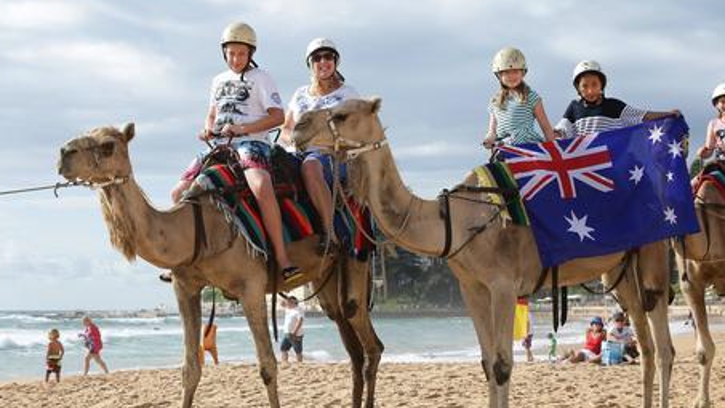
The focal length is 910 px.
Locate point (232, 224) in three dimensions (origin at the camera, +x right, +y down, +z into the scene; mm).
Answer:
(-1103, 177, 7735)

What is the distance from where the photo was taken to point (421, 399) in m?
12.4

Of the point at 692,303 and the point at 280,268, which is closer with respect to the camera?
the point at 280,268

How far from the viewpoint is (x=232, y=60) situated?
8.44 m

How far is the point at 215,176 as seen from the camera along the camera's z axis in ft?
25.9

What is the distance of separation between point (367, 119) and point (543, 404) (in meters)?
5.96

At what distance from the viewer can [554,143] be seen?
315 inches

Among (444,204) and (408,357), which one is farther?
(408,357)

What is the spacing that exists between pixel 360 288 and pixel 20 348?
1638 inches

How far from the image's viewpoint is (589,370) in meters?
17.7

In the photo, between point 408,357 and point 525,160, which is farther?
point 408,357

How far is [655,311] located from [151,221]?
476 centimetres

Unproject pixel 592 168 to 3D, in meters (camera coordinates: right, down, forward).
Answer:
(2.00, -0.30, 8.03)

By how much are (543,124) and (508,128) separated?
324mm

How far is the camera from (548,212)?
774cm

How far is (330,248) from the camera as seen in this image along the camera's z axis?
862cm

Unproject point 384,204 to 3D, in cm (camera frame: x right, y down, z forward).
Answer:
(18, 0, 723)

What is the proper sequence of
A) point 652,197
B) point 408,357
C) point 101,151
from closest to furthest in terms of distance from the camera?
point 101,151, point 652,197, point 408,357

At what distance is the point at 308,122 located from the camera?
6.96m

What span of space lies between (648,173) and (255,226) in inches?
138

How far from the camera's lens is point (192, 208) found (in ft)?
24.9

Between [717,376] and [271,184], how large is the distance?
10.1m

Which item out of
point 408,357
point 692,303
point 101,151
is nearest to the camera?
point 101,151
